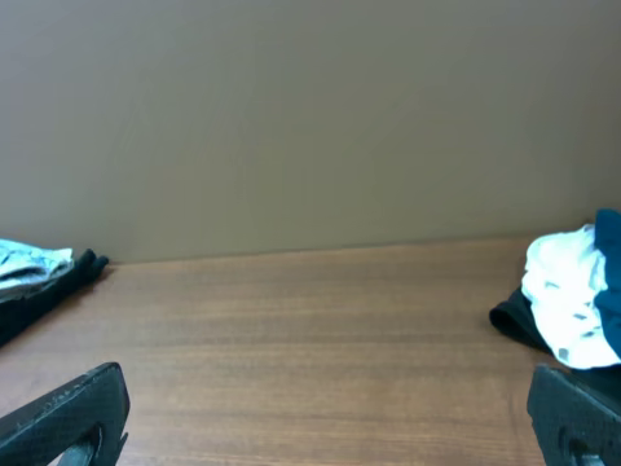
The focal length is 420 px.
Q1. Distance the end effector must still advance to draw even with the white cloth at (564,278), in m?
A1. 0.318

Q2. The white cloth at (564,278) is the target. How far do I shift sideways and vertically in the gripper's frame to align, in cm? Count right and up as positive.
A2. (+24.3, -16.1)

